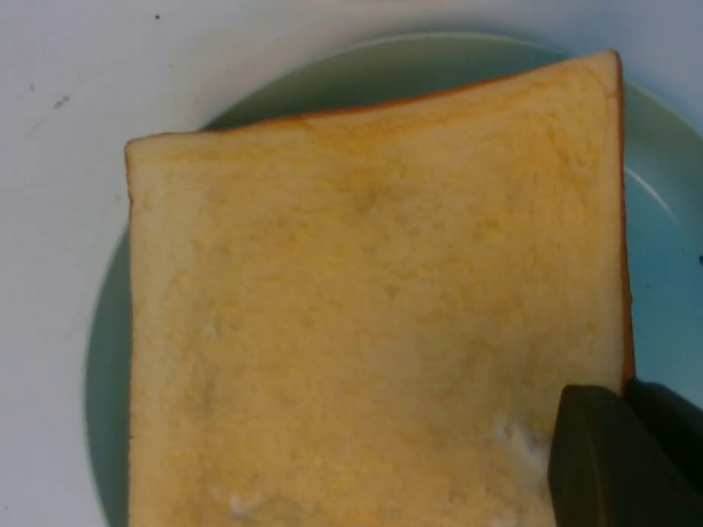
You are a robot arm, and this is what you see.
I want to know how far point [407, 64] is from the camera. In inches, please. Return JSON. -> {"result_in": 7.0}
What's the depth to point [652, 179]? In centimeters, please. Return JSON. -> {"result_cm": 17.8}
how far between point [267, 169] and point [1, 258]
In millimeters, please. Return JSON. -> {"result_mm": 111}
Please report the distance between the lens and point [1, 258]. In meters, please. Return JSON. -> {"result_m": 0.208}
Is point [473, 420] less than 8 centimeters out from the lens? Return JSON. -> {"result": false}
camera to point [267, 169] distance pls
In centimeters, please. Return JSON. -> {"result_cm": 14.7}
